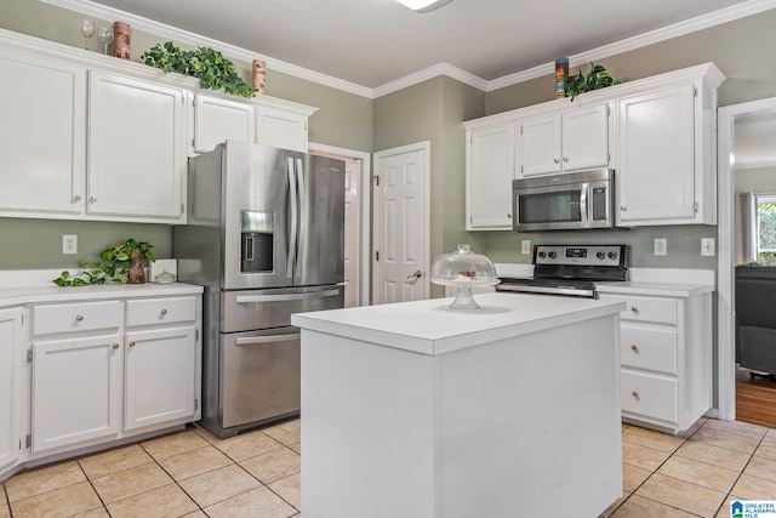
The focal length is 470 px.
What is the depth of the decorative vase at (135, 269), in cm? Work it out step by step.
Opposite edges: (137, 249), (136, 284)
Physical size ≈ 22.3 cm
Apparent size = √((137 − 136)² + (284 − 249)²) = 35 px
Distance = focal length × physical size / apparent size = 470 × 22.3 / 35 = 299.5 cm
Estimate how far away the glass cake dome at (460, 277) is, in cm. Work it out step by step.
Opposite edges: (439, 255), (477, 308)
Physical size ≈ 23.8 cm
Apparent size = √((477 − 439)² + (308 − 255)²) = 65 px
Distance = focal length × physical size / apparent size = 470 × 23.8 / 65 = 172.1 cm
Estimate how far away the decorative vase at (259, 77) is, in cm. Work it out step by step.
Opposite edges: (259, 59), (258, 94)
Physical size ≈ 27.0 cm
Apparent size = √((259 − 258)² + (94 − 59)²) = 35 px
Distance = focal length × physical size / apparent size = 470 × 27.0 / 35 = 362.6 cm
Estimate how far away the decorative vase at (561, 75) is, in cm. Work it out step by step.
Opposite edges: (561, 57), (560, 98)
Physical size ≈ 31.3 cm
Apparent size = √((561 − 560)² + (98 − 57)²) = 41 px
Distance = focal length × physical size / apparent size = 470 × 31.3 / 41 = 358.8 cm
